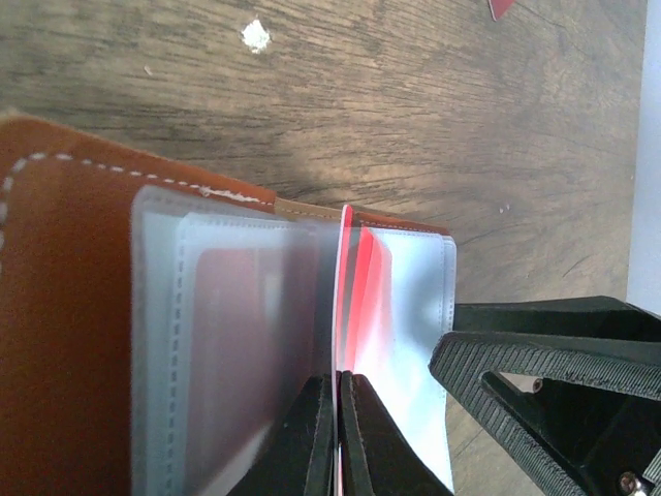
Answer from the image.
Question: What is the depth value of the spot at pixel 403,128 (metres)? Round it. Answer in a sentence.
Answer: In camera coordinates, the spot at pixel 403,128 has a depth of 0.14 m.

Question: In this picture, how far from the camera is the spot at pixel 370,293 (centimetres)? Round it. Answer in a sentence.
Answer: Measured from the camera, the spot at pixel 370,293 is 12 cm away.

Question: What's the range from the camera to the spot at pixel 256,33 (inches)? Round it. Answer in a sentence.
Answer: Looking through the camera, the spot at pixel 256,33 is about 4 in away.

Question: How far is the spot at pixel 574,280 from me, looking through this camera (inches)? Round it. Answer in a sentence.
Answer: From the viewpoint of this photo, the spot at pixel 574,280 is 12 in away.

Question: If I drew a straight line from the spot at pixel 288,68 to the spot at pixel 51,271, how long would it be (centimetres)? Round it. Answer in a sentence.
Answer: Going straight from the spot at pixel 288,68 to the spot at pixel 51,271 covers 7 cm.

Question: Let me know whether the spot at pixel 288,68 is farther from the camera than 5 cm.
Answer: Yes

